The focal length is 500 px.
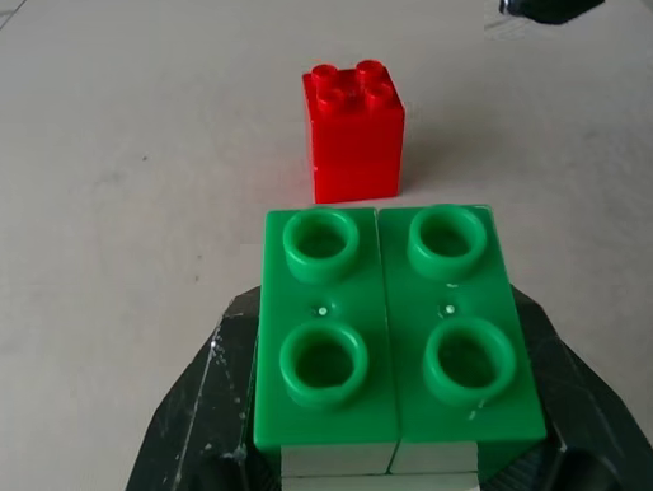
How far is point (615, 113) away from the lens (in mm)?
221

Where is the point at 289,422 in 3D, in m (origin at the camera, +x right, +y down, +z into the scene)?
(-0.005, 0.022, 0.060)

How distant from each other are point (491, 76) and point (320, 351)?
216 mm

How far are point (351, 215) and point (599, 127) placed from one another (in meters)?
0.186

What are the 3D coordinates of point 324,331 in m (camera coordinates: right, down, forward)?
(0.000, 0.011, 0.063)

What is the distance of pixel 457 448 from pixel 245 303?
3.9 centimetres

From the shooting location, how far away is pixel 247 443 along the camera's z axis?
0.195 ft

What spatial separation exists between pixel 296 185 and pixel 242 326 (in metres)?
0.128

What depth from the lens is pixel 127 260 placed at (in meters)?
0.177

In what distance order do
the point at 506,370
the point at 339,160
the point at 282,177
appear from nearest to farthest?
the point at 506,370
the point at 339,160
the point at 282,177

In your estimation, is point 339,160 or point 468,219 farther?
point 339,160

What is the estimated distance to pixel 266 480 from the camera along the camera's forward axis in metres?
0.066

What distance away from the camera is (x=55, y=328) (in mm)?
159

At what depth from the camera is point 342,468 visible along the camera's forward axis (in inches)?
2.66

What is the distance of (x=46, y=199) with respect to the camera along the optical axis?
19.9cm

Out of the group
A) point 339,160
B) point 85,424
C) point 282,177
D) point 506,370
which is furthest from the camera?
point 282,177

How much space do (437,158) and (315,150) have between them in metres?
0.060

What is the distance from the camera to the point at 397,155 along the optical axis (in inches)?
6.94

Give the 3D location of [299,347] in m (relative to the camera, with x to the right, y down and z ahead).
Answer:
(-0.003, 0.013, 0.062)

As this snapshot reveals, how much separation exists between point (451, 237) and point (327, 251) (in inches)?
0.74

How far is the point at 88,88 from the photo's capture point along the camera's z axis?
0.819 ft

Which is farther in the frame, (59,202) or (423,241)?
(59,202)

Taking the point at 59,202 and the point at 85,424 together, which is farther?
the point at 59,202
